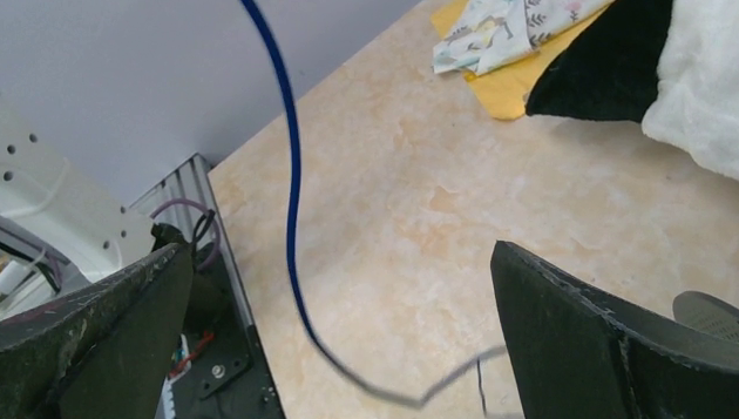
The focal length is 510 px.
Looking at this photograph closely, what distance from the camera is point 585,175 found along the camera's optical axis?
46.6 cm

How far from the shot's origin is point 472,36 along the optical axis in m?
0.62

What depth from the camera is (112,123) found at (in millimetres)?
722

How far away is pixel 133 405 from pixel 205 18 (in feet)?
2.22

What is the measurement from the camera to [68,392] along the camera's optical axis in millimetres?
84

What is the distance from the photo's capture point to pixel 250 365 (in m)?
0.53

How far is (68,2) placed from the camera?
0.61 metres

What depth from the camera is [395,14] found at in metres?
0.80

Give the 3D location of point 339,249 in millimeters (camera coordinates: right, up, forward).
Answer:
(-33, -43, 560)

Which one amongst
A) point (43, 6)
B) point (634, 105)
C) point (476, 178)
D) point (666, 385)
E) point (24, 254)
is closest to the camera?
point (666, 385)

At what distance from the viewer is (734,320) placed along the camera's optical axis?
0.20m

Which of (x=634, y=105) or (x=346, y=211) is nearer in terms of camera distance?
(x=634, y=105)

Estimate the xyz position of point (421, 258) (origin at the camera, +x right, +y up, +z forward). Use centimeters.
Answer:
(5.1, -4.8, 50.3)

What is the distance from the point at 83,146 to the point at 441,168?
52.8 cm

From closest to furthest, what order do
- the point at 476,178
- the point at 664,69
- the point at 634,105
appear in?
the point at 664,69, the point at 634,105, the point at 476,178

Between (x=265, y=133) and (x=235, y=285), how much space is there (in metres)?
0.25

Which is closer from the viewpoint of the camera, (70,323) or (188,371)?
(70,323)

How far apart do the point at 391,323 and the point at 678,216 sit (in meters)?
0.26

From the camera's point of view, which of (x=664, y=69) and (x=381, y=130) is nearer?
(x=664, y=69)

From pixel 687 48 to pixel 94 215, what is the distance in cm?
46.3

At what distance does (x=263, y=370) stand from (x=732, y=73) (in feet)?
1.52

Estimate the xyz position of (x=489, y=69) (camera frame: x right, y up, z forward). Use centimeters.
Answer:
(13.8, 16.0, 57.9)

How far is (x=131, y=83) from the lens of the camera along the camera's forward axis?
699 mm
